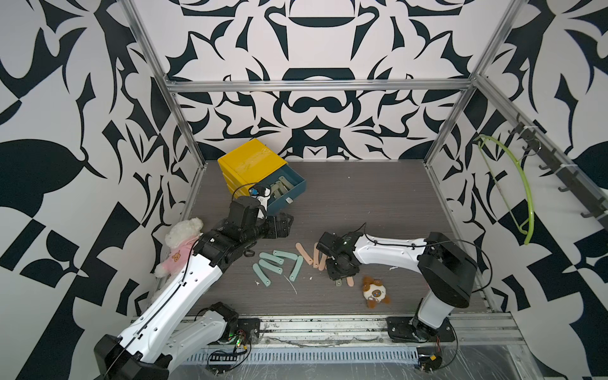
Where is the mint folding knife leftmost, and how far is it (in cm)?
(267, 282), 84.7 cm
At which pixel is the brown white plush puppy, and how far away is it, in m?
(374, 290), 0.804 m
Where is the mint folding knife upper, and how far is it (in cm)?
(263, 255), 90.7 cm
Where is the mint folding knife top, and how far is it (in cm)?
(293, 257), 90.8 cm
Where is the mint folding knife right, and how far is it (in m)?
(296, 269), 0.879 m
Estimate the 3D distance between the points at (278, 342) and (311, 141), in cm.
83.1
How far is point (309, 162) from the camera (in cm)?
123.0
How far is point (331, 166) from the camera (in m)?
1.244
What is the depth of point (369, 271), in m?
0.878
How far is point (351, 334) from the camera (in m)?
0.752
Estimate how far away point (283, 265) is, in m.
0.887
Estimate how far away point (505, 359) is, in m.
0.712
